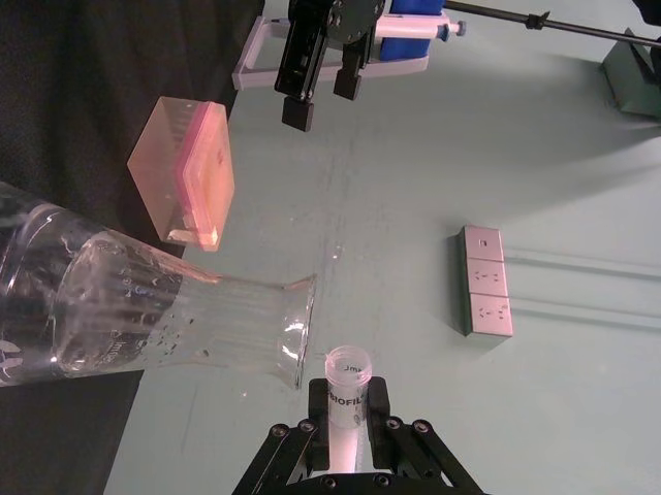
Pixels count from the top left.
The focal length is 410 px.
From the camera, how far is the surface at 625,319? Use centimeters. 89.2 centimeters.
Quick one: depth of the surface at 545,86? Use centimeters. 126.4 centimeters.
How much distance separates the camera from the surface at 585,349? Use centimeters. 84.7 centimeters.
